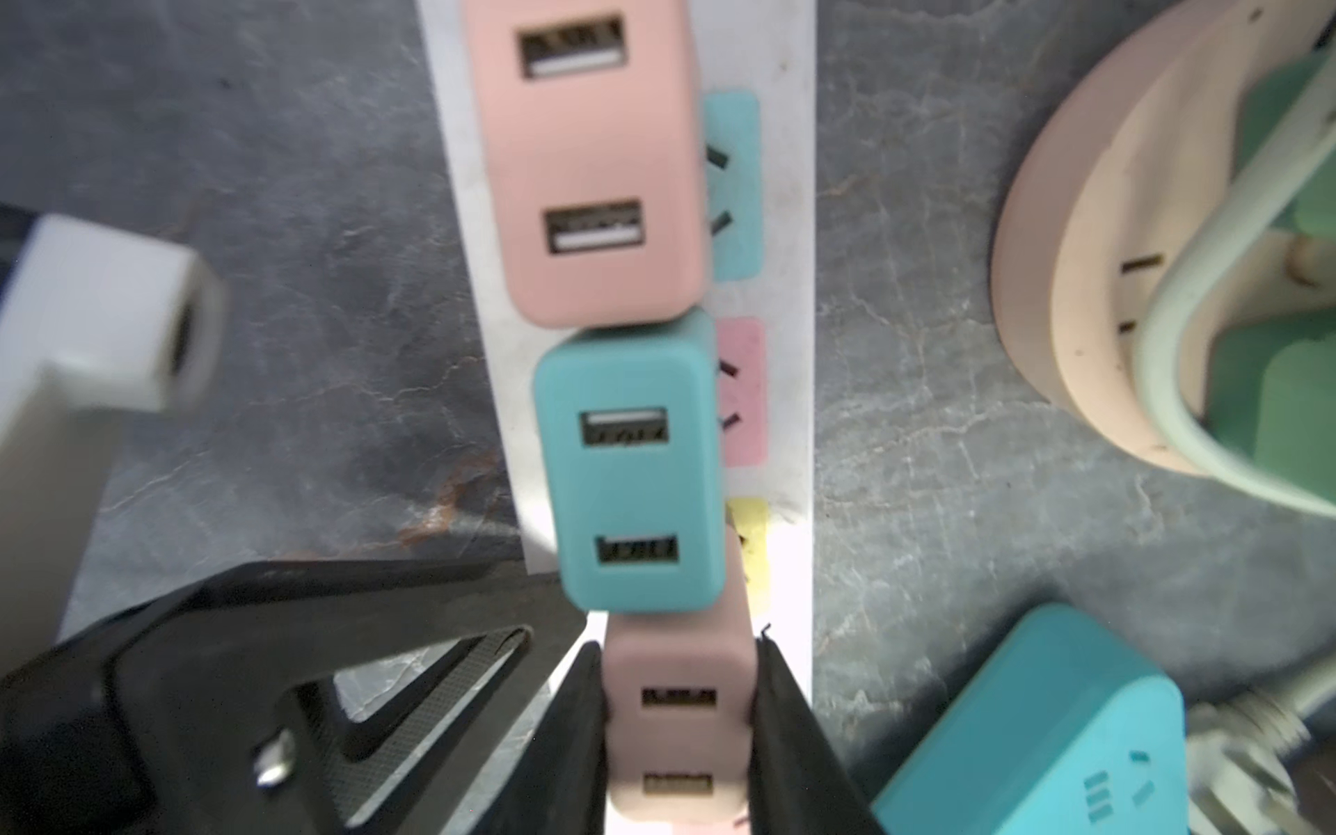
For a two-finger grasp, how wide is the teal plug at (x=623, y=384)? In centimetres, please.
2.6 centimetres

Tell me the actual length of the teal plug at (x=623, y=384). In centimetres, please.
4.2 centimetres

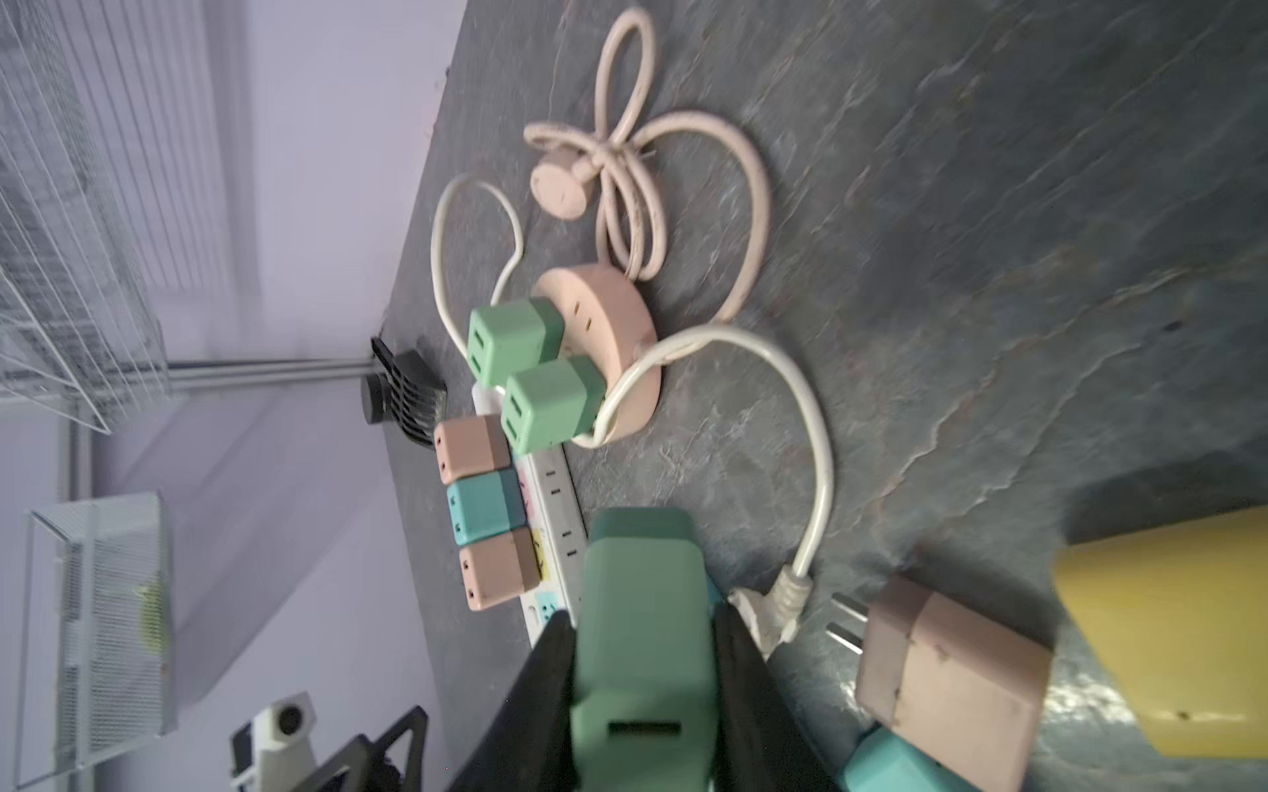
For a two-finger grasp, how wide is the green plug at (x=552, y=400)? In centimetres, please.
4.0 centimetres

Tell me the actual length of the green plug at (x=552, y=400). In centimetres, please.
5.7 centimetres

